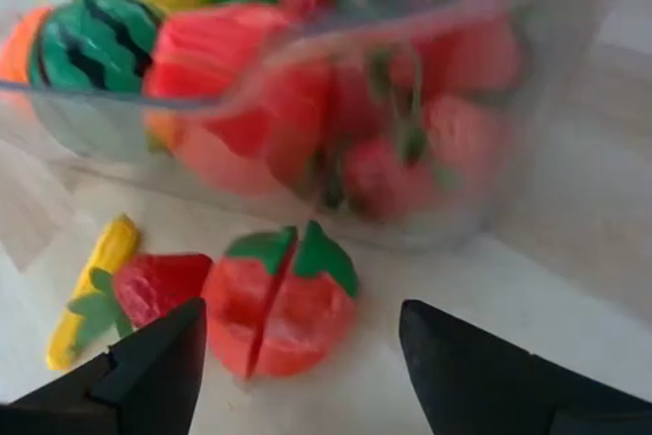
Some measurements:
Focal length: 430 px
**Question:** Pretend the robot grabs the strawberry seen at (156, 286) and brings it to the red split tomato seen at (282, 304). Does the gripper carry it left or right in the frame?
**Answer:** right

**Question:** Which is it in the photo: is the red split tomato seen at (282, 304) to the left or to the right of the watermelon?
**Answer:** right

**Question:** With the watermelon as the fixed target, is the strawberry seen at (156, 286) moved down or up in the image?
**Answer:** up

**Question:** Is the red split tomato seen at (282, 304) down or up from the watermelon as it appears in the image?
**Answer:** down

